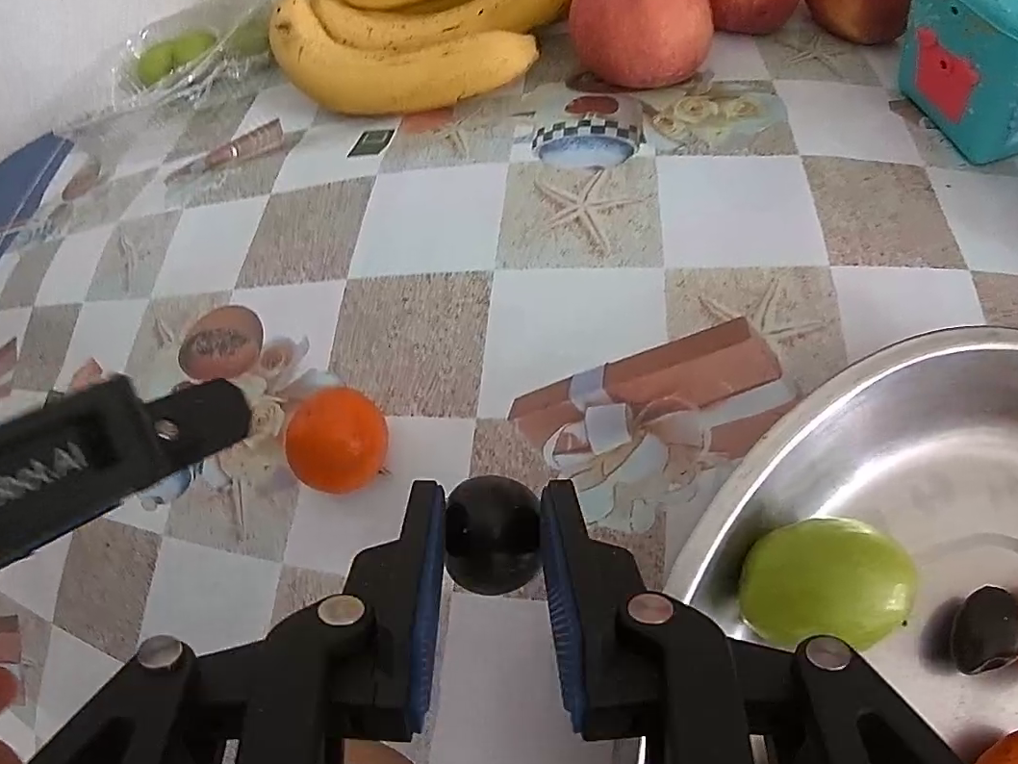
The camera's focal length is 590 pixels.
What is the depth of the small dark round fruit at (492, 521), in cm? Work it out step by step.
Real size: about 2.7 cm
Opposite edges: (492, 474), (492, 596)
Apparent size = 596 - 474 = 122 px
Distance from the camera = focal length * real size / apparent size = 590 * 2.7 / 122 = 13.1 cm
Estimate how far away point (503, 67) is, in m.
0.270
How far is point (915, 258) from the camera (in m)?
0.186
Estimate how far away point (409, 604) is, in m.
0.082
